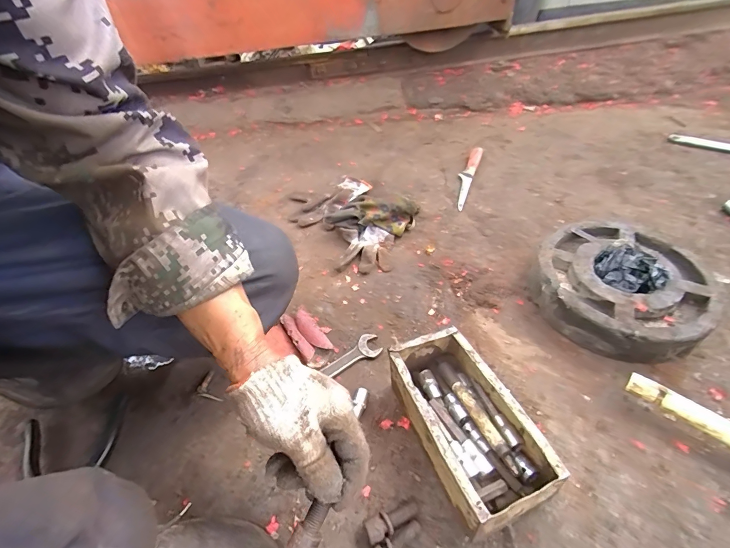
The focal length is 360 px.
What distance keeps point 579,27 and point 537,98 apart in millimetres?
243

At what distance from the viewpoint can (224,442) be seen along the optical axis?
47.3 cm

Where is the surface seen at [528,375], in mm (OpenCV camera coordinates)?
(229, 143, 506)

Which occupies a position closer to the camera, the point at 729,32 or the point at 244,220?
the point at 244,220

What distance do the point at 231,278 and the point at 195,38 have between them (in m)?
0.93

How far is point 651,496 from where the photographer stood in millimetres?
397

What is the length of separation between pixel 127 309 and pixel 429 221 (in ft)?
1.89

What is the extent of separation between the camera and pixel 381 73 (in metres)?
1.15

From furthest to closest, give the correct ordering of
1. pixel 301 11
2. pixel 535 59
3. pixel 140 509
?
1. pixel 535 59
2. pixel 301 11
3. pixel 140 509

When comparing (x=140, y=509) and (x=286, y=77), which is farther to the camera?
(x=286, y=77)

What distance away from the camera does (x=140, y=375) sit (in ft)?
1.81

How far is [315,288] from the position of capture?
0.66 m

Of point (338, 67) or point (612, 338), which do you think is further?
point (338, 67)

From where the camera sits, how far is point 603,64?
3.522ft

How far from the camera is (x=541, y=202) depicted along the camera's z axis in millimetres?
770

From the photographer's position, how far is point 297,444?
286mm

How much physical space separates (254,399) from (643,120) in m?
1.19

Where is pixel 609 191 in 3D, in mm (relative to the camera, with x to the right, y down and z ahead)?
(531, -180, 783)

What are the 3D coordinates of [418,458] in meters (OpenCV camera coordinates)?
(0.067, 0.228, 0.445)

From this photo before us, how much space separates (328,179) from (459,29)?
1.896 feet

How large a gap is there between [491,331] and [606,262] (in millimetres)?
202

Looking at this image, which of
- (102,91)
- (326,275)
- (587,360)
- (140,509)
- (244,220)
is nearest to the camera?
(102,91)

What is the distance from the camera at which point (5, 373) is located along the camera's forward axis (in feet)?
1.51
